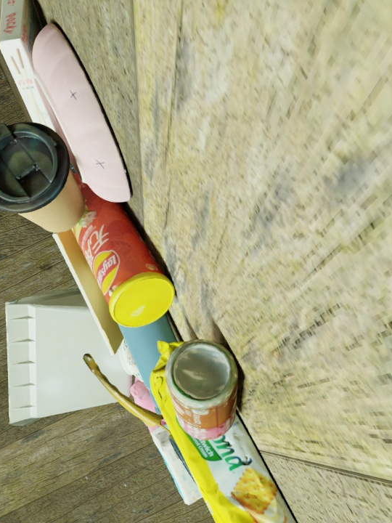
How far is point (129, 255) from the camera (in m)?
0.723
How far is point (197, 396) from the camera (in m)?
0.557
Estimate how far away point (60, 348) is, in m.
1.064
